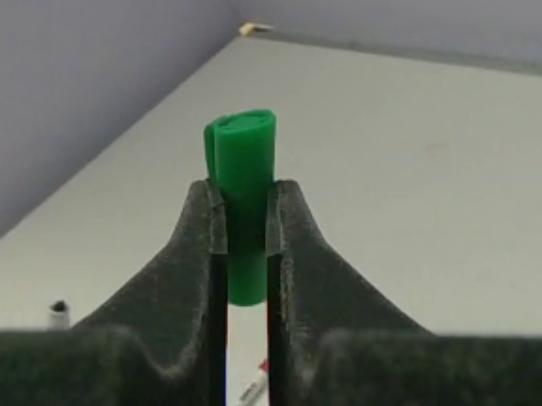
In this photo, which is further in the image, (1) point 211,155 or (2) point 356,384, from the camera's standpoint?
(1) point 211,155

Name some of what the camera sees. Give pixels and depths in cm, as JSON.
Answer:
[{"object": "green cap", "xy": [243, 194], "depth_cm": 13.4}]

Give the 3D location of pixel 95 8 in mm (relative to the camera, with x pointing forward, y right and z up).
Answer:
(828, -203, 224)

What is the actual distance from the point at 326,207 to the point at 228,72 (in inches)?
11.99

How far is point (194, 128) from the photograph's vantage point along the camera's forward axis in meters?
0.810

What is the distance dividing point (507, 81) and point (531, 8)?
71 millimetres

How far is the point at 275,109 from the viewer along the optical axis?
30.76 inches

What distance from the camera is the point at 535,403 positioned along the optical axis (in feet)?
0.112

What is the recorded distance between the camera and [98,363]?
3.7 cm

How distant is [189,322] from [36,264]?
686 millimetres

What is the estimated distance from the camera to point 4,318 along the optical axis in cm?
68.4

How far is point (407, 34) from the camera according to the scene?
0.791m

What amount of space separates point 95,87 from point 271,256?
0.793 metres

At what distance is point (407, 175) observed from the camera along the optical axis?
0.630m

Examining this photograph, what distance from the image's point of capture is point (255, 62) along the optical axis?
0.877 metres

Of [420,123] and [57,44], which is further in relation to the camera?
[57,44]

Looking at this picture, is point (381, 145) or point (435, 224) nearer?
point (435, 224)

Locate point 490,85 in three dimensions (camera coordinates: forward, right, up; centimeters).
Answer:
(68.2, 20.3, 11.0)
